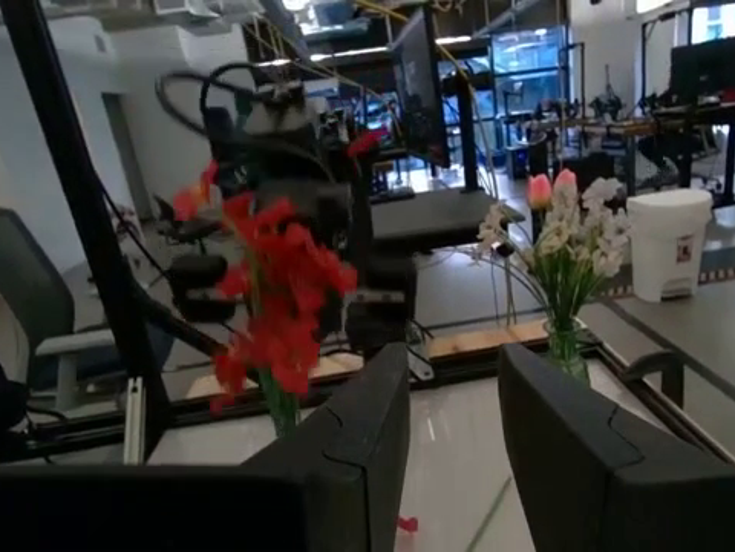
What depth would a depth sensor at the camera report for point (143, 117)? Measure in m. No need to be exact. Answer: 5.6
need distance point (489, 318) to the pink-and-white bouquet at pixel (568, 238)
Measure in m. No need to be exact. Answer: 2.5
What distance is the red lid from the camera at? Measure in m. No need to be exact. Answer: No red lid visible
